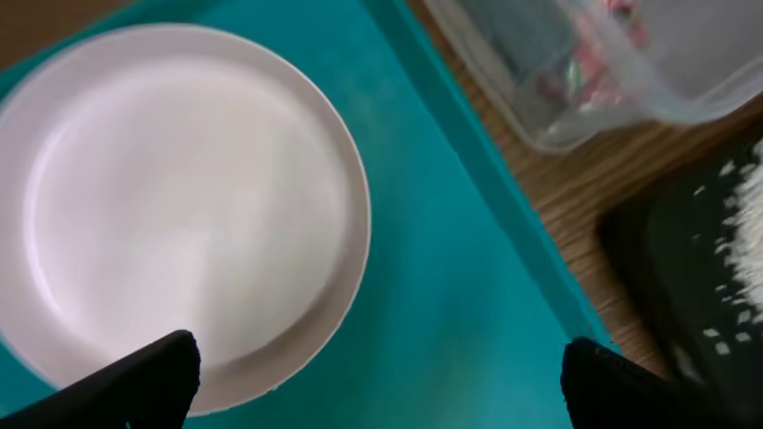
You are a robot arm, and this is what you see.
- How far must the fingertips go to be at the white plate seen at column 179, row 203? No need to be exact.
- 15 centimeters
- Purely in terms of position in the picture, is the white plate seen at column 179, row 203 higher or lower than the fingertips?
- higher
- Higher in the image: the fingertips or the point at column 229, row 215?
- the point at column 229, row 215
